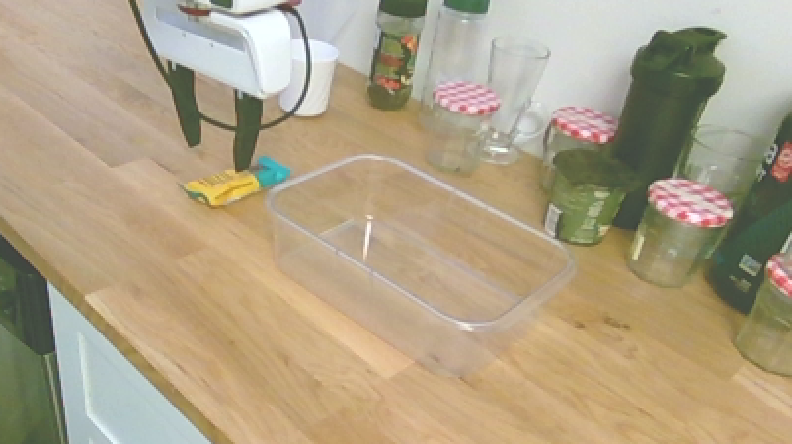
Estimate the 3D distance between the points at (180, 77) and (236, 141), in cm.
9.9
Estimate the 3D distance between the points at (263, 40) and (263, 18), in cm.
2.0
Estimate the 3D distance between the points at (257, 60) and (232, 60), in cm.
4.3
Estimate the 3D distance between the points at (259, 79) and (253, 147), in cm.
10.5
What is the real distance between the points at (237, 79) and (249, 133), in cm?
6.6
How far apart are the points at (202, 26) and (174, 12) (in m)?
0.045
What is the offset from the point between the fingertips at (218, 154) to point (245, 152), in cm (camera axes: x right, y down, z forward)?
3.4, 0.6, -4.3
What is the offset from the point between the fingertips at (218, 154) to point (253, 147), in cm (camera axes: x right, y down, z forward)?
4.2, -0.1, -3.9
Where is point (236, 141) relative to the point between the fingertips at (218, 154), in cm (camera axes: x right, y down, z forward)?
2.4, -0.4, -5.2
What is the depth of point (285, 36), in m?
0.715
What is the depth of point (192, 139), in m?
0.868
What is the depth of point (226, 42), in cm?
73.5
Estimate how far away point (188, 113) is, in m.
0.848
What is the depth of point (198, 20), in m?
0.755
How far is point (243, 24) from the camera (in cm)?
69.4
